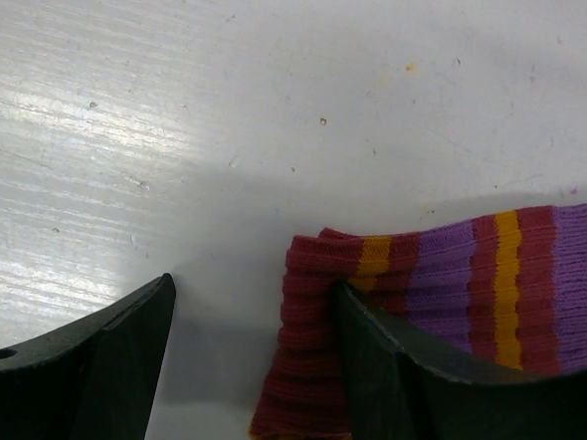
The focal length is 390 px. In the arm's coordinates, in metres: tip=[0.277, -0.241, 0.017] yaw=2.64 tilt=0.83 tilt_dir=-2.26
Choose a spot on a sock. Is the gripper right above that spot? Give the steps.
Sock: pixel (492, 284)
Going straight down, the gripper lands at: (248, 283)
Offset right in the picture ≈ 0.094 m
Offset up in the picture ≈ 0.001 m
Picture right, in the arm's axes = (cos(yaw), sin(yaw)) = (cos(2.64), sin(2.64)) = (-0.877, 0.481)
Picture up, in the arm's axes = (-sin(yaw), cos(yaw)) = (-0.481, -0.877)
Move = offset right · picture right + offset up · picture up = 0.094 · (-0.877, 0.481) + 0.001 · (-0.481, -0.877) = (-0.083, 0.044) m
New position = tip + move = (0.277, -0.241) + (-0.083, 0.044) = (0.194, -0.197) m
Distance to move = √((-0.083)² + 0.044²) = 0.094 m
Lined up (within 0.02 m)? 0.094 ≥ 0.02, so no
